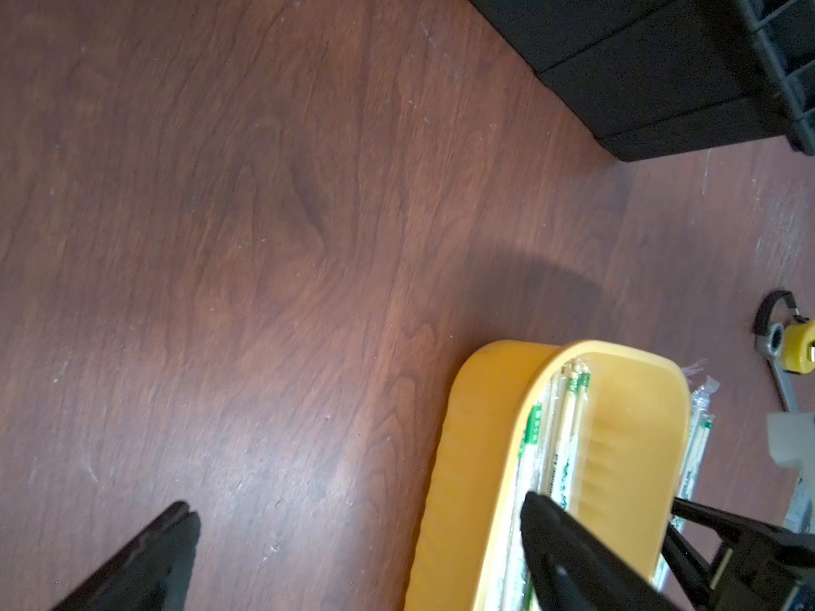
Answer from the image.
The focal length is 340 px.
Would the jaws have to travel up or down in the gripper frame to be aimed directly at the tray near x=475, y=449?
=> It's down.
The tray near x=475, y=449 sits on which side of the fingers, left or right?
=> Pretty sure it's right.
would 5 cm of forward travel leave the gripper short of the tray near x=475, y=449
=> Yes.
